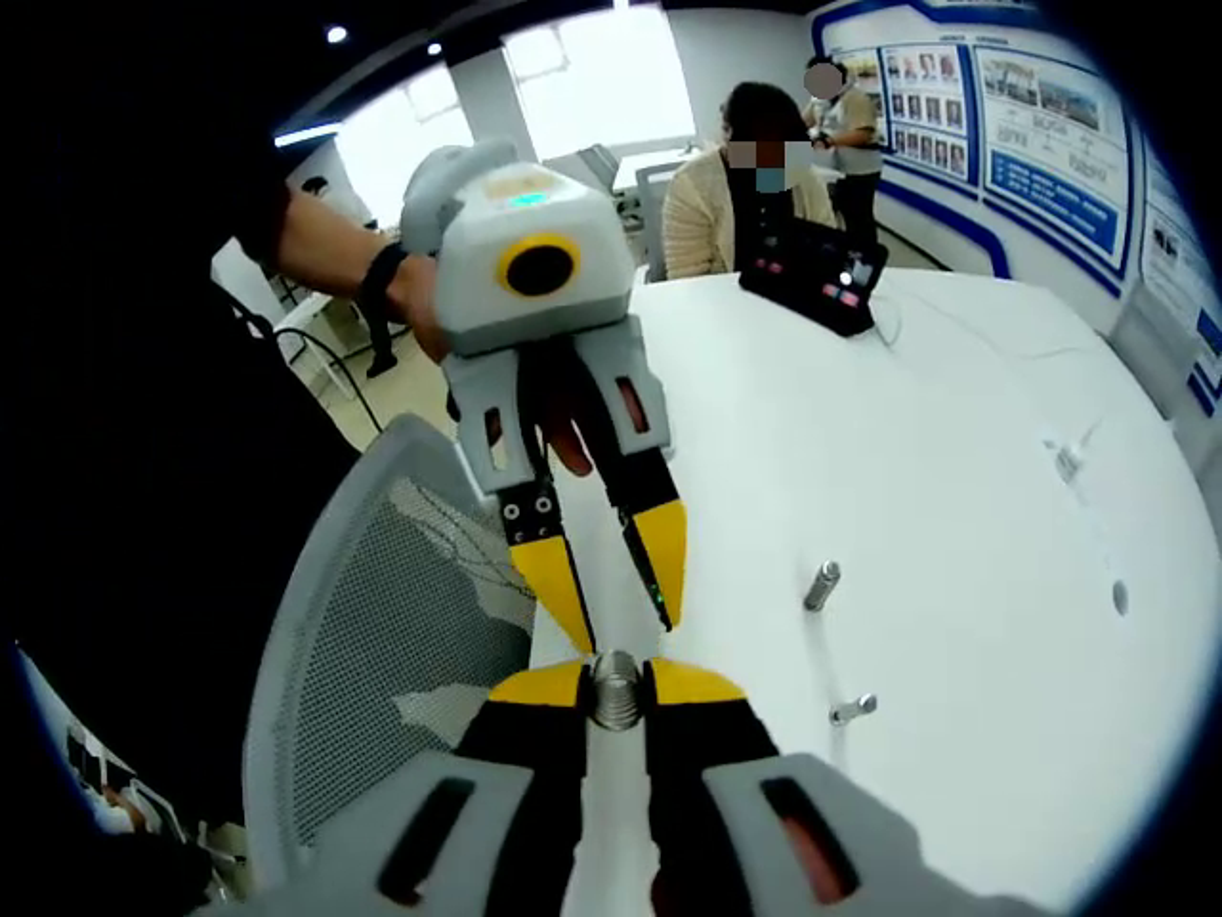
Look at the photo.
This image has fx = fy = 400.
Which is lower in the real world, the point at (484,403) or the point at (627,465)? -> the point at (627,465)
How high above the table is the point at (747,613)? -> 0.0 cm
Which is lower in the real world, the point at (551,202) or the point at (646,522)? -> the point at (646,522)
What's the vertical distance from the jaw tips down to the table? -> 15.2 cm
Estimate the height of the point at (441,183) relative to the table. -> 28.7 cm
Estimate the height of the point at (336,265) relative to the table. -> 27.2 cm
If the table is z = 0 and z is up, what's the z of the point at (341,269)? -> 26.7 cm
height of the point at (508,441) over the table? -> 19.2 cm
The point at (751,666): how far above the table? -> 0.0 cm
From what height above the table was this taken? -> 28.5 cm
